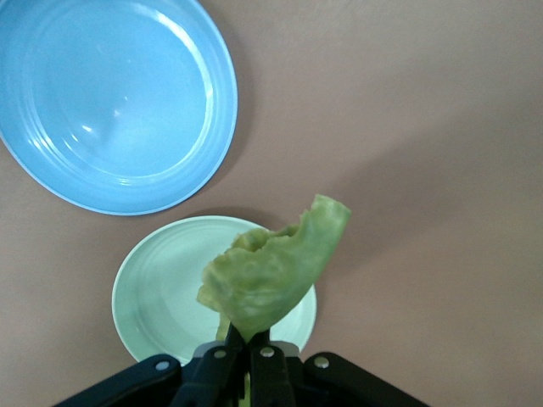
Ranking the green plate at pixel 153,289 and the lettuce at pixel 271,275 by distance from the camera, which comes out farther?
The green plate is the more distant one.
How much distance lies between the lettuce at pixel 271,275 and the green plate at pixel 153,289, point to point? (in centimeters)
Looks like 23.7 centimeters.
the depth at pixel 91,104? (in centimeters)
I'd estimate 28.1 centimeters.
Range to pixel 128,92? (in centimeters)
Close to 28.0 centimeters.
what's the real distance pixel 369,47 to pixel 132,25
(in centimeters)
Looks like 20.0 centimeters.
